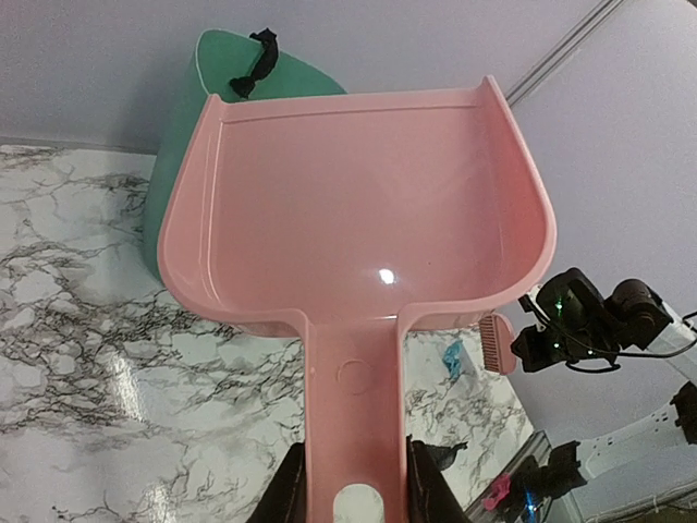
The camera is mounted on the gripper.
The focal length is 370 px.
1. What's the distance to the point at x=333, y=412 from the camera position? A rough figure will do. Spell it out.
Nine centimetres.
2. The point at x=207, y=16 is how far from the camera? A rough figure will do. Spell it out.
Forty centimetres.
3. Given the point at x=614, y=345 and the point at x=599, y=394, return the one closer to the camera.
The point at x=614, y=345.
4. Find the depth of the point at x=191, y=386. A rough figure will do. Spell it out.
Thirty-seven centimetres.
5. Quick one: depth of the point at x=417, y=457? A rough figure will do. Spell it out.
Eight centimetres.
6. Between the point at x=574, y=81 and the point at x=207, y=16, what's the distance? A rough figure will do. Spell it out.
Eighty centimetres.
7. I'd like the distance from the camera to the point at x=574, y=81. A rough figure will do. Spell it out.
Seventy centimetres.
